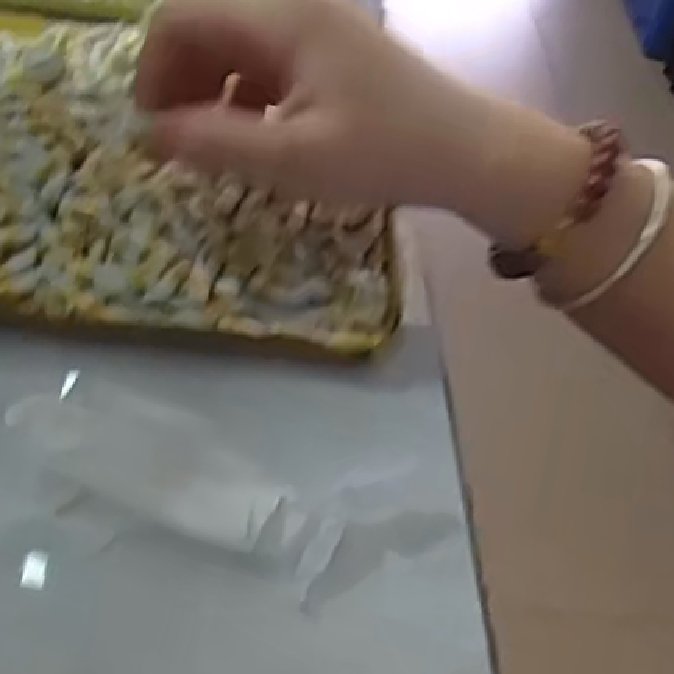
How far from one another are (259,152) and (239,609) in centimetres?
14.4

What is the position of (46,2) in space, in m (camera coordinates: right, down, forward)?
(-0.142, -0.162, 0.486)

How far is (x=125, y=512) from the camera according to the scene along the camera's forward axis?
27.6 cm

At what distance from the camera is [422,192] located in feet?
1.091

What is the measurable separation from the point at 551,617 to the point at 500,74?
1.353 metres

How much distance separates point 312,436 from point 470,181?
0.096 m

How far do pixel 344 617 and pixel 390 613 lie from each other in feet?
0.044

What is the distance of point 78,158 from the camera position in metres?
0.368

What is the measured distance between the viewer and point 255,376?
331 millimetres

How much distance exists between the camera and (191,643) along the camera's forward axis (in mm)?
255

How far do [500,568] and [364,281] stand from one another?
100.2 cm

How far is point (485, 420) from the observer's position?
1258mm

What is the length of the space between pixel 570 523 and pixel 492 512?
9.7 cm

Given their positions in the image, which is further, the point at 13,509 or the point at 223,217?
the point at 223,217

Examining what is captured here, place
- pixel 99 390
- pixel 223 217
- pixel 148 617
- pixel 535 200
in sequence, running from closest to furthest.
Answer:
pixel 148 617 < pixel 99 390 < pixel 535 200 < pixel 223 217

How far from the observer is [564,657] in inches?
50.64

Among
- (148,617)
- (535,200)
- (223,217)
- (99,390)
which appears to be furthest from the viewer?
(223,217)

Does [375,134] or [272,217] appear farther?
[272,217]

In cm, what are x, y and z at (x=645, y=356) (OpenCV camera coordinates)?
(11.0, 0.8, 37.7)

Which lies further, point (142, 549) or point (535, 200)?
point (535, 200)

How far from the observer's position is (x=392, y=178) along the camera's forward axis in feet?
1.078

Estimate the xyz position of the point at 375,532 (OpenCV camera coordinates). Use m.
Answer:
(0.011, 0.057, 0.294)

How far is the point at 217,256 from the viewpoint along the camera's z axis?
36.4 centimetres
